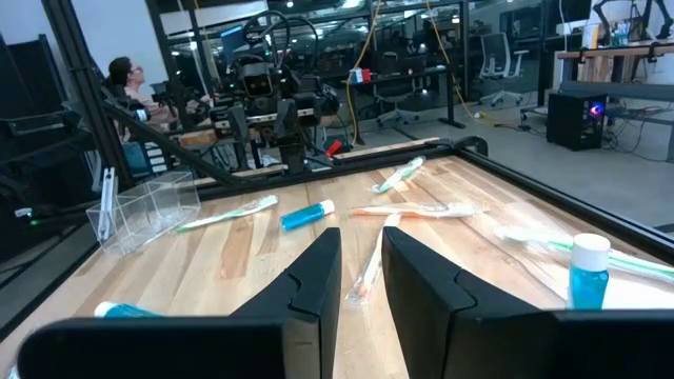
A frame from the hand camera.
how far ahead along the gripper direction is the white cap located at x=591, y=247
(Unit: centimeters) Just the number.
11.8
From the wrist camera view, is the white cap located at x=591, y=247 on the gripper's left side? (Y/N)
N
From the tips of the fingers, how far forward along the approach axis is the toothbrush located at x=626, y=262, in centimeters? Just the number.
20.5
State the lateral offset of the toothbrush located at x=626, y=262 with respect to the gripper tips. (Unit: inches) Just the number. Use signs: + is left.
-11.3
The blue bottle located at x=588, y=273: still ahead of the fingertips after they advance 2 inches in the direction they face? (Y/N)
Y
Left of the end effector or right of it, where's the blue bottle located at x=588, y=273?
right
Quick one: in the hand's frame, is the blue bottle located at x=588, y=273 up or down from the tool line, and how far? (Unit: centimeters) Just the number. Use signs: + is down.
8.9
